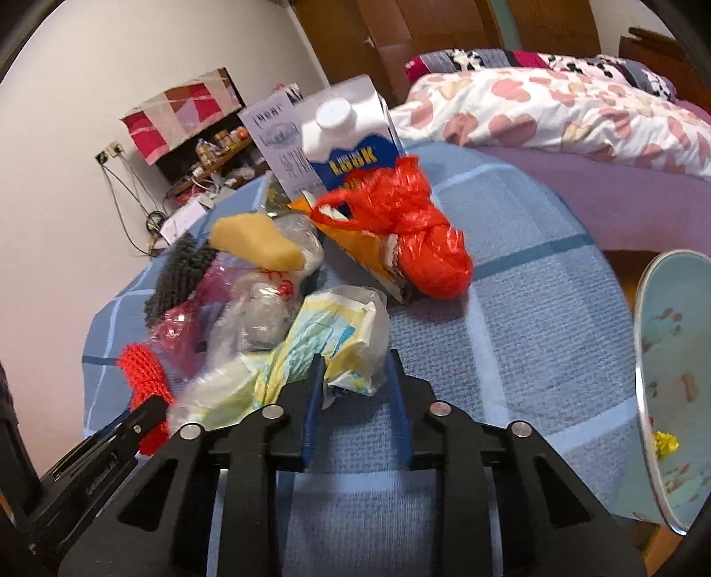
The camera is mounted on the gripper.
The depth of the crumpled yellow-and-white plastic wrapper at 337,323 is 5.2 in.
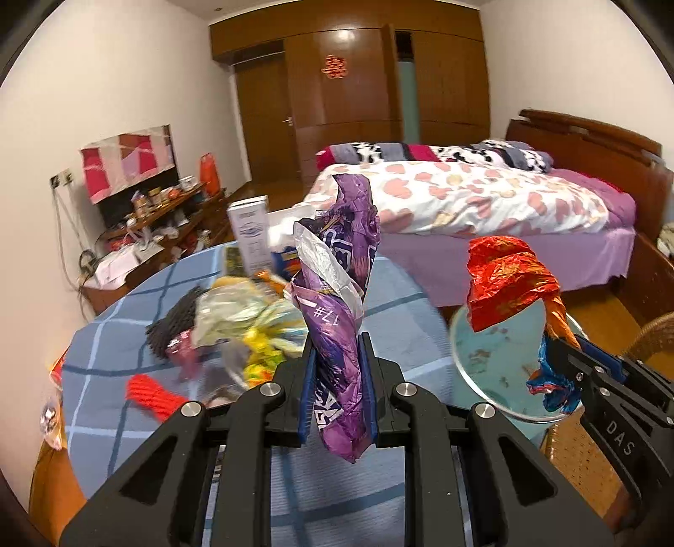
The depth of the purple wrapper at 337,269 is 4.7 in.
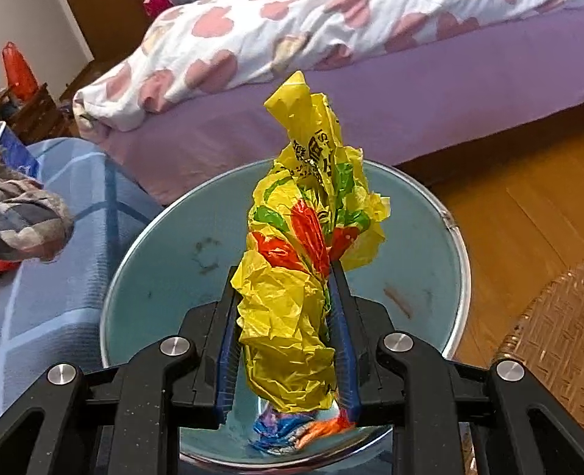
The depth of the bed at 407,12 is 25.1 in.
